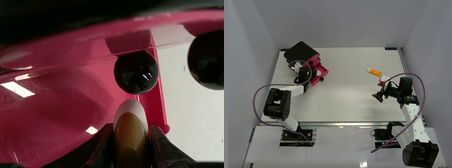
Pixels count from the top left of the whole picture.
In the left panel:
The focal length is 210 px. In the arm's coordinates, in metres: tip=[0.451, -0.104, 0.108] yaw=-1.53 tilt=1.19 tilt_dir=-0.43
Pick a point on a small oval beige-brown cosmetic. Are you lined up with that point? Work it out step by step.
Small oval beige-brown cosmetic: at (132, 162)
Going straight down, the gripper lands at: (71, 127)
Offset right in the picture ≈ -0.029 m (measured parallel to the ground, though from here the point appears right of the landing spot)
Offset up in the picture ≈ -0.017 m
Picture right, in the arm's axes = (cos(yaw), sin(yaw)) = (cos(-1.53), sin(-1.53)) = (0.041, -0.999)
Picture up, in the arm's axes = (-sin(yaw), cos(yaw)) = (0.999, 0.041)
Move = offset right · picture right + offset up · picture up = -0.029 · (0.041, -0.999) + (-0.017) · (0.999, 0.041) = (-0.018, 0.028) m
New position = tip + move = (0.451, -0.104) + (-0.018, 0.028) = (0.433, -0.076) m
Distance to move = √((-0.018)² + 0.028²) = 0.033 m
Lined up (within 0.02 m)? 0.033 ≥ 0.02, so no
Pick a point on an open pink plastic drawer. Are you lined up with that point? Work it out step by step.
Open pink plastic drawer: at (54, 114)
Going straight down, the gripper lands at: (71, 127)
Offset right in the picture ≈ -0.018 m
Offset up in the picture ≈ 0.012 m
Picture right, in the arm's axes = (cos(yaw), sin(yaw)) = (cos(-1.53), sin(-1.53)) = (0.041, -0.999)
Picture up, in the arm's axes = (-sin(yaw), cos(yaw)) = (0.999, 0.041)
Move = offset right · picture right + offset up · picture up = -0.018 · (0.041, -0.999) + 0.012 · (0.999, 0.041) = (0.011, 0.018) m
New position = tip + move = (0.451, -0.104) + (0.011, 0.018) = (0.462, -0.086) m
Distance to move = √(0.011² + 0.018²) = 0.021 m
Lined up (within 0.02 m)? 0.021 ≥ 0.02, so no
